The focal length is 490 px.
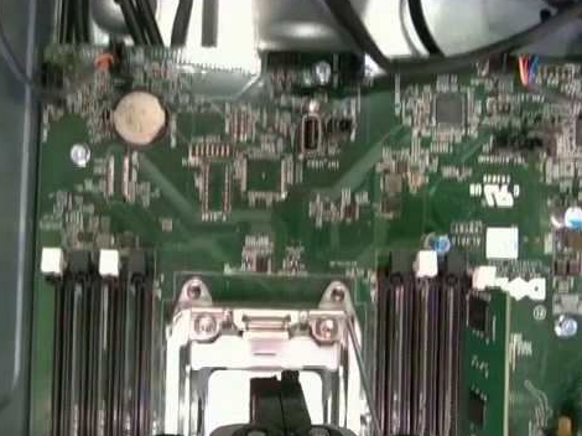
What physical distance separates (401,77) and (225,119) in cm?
7.3

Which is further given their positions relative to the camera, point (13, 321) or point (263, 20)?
point (263, 20)

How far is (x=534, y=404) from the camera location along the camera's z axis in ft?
0.678

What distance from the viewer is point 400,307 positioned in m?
0.196

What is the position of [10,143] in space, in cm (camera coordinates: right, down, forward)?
(-10.0, -2.7, 16.5)

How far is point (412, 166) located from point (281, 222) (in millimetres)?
57

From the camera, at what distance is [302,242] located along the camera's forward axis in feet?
0.641

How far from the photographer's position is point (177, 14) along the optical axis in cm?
20.2

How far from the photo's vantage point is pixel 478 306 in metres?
0.186

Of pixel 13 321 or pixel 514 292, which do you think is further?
pixel 514 292

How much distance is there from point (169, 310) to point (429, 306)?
0.101 meters

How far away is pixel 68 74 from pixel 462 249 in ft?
0.561

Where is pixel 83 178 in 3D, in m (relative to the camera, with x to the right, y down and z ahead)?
(-0.081, -0.015, 0.186)

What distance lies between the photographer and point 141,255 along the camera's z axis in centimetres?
17.1

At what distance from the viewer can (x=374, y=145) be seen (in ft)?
0.651

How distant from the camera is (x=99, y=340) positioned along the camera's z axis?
184 millimetres

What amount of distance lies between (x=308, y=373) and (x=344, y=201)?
0.067m

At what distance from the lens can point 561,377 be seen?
0.208 meters

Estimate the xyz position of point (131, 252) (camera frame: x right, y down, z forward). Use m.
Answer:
(-0.057, 0.012, 0.172)
